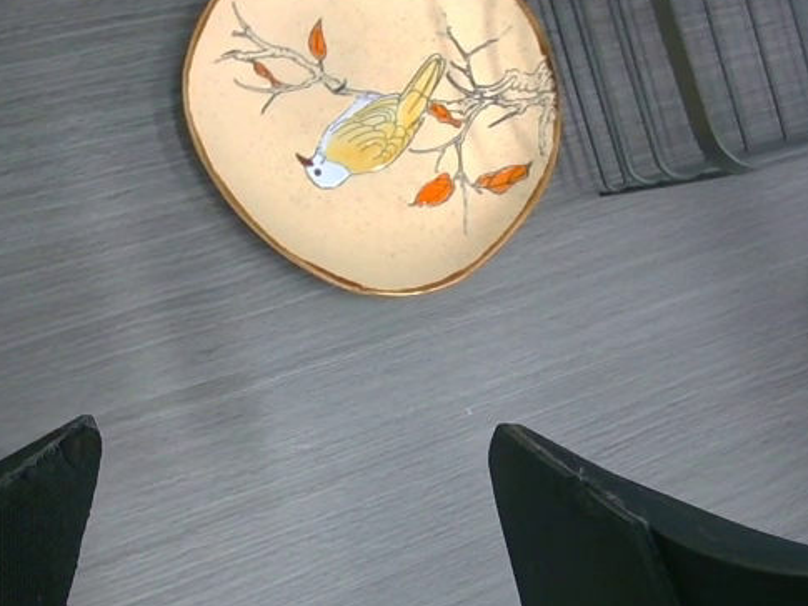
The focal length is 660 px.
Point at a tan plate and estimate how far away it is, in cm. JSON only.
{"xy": [370, 89], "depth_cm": 34.8}
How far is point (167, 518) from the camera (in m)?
0.33
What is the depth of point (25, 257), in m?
0.32
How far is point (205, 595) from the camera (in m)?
0.33
